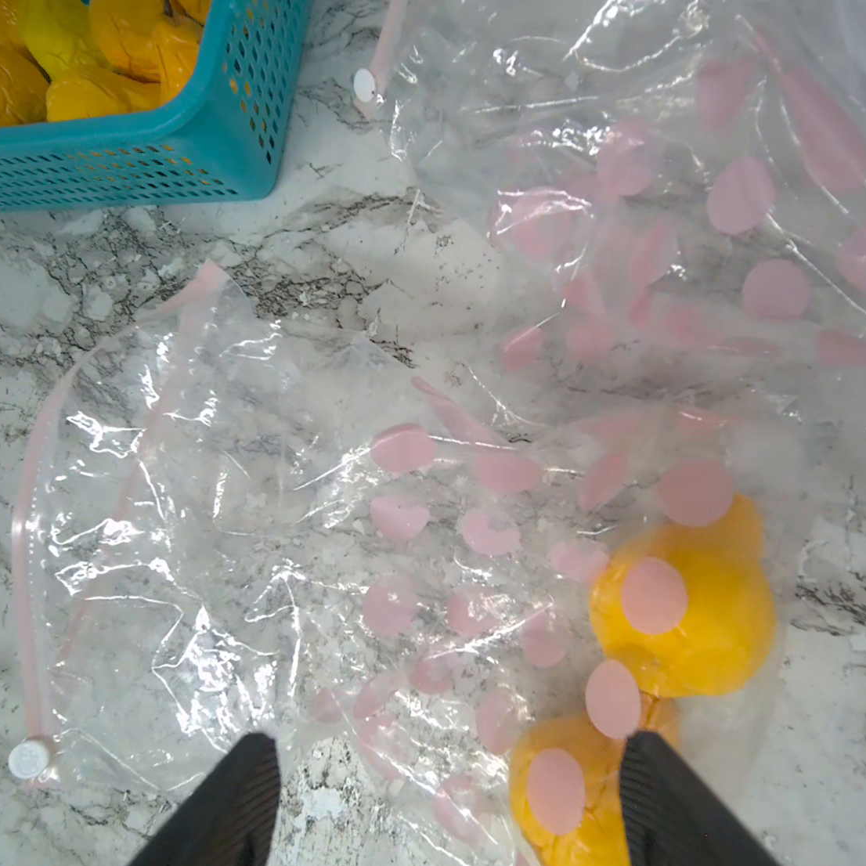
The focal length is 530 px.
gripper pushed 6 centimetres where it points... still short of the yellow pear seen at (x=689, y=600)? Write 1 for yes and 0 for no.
1
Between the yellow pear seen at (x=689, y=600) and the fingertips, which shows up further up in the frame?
The yellow pear seen at (x=689, y=600) is further up in the frame.
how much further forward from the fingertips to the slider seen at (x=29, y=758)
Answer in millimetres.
About 84 millimetres, forward only.
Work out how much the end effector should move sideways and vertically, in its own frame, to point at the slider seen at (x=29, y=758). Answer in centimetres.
It's 17.4 centimetres left and 11.5 centimetres down.
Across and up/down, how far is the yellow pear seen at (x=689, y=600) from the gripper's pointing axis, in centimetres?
Shift 9.0 centimetres right and 3.6 centimetres down.
